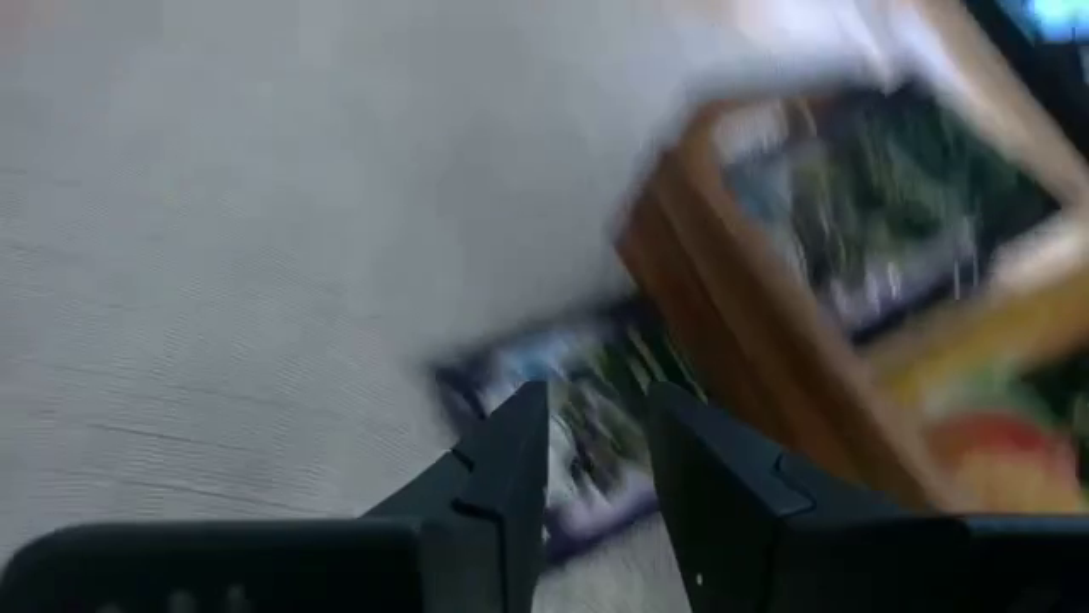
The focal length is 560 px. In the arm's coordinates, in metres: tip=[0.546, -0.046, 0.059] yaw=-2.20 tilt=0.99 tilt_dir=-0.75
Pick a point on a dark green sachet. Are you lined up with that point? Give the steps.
Dark green sachet: pixel (579, 401)
Where the gripper would land if lowered vertically: (552, 495)
Error right in the picture ≈ 0.008 m
Error up in the picture ≈ 0.029 m
Picture right, in the arm's axes = (cos(yaw), sin(yaw)) = (cos(-2.20), sin(-2.20)) = (-0.589, -0.808)
Picture up, in the arm's axes = (-sin(yaw), cos(yaw)) = (0.808, -0.589)
Move = error right × picture right + error up × picture up = 0.008 × (-0.589, -0.808) + 0.029 × (0.808, -0.589) = (0.019, -0.024) m
New position = tip + move = (0.546, -0.046) + (0.019, -0.024) = (0.565, -0.070) m
Length of the move = √(0.019² + (-0.024)²) = 0.031 m
Lined up (within 0.02 m)? 0.031 ≥ 0.02, so no
